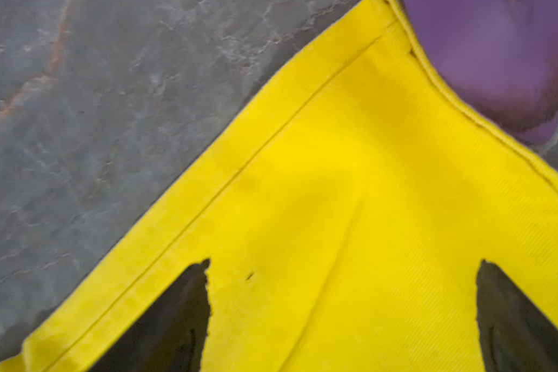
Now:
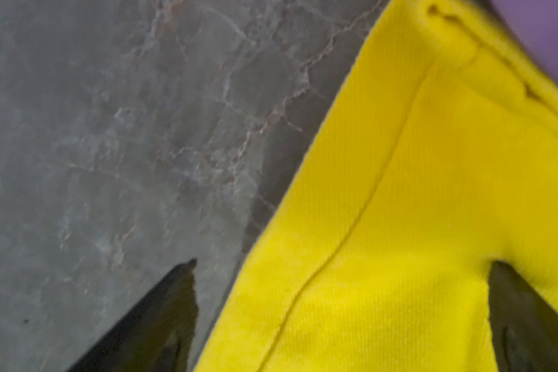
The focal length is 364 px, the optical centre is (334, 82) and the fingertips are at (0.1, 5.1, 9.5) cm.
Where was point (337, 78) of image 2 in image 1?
[326, 24]
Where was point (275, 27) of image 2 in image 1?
out of view
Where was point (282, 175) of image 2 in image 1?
[274, 69]
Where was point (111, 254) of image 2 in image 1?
[157, 86]
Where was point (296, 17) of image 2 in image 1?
out of view
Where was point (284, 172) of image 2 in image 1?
[279, 71]
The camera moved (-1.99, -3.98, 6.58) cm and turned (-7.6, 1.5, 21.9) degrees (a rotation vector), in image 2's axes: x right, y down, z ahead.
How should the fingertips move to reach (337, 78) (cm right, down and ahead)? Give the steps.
In image 1: (326, 24)
Lens distortion: small
Corrected for the turn = (326, 24) rotated by (7.6, -1.5, -21.9) degrees = (285, -16)
Shift in y = -16 − 78 = -94 px
Pixels from centre = -16 − 82 = -98 px
Depth = (focal length × move down − pixels from centre × move ahead) ÷ shift = (364 × (-3.98) − (-98) × 6.58) ÷ (-94) = (-1448.72 − (-644.84)) ÷ (-94) = -803.88 ÷ (-94) = 8.6 cm
Right of the camera = (x − centre x) × depth ÷ focal length = (337 − 334) × 8.6 ÷ 364 = 0.1 cm
Down from the camera = (y − centre y) × depth ÷ focal length = (78 − 82) × 8.6 ÷ 364 = -0.1 cm
From the fingertips = (right, down, depth) − fingertips = (0.1, -0.1, 8.6) − (0.1, 5.1, 9.5) = (0.0, -5.2, -0.9) cm
Between the fingers? no
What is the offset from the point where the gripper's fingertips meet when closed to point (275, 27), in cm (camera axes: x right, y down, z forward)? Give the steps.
In image 1: out of view, so can't triangulate
Estimated depth ≈ 9.4 cm
Right of the camera = (x − centre x) × depth ÷ focal length = (275 − 334) × 9.4 ÷ 364 = -1.5 cm
Down from the camera = (y − centre y) × depth ÷ focal length = (27 − 82) × 9.4 ÷ 364 = -1.4 cm
From the fingertips = (right, down, depth) − fingertips = (-1.5, -1.4, 9.4) − (0.1, 5.1, 9.5) = (-1.6, -6.5, -0.1) cm
Between the fingers? no
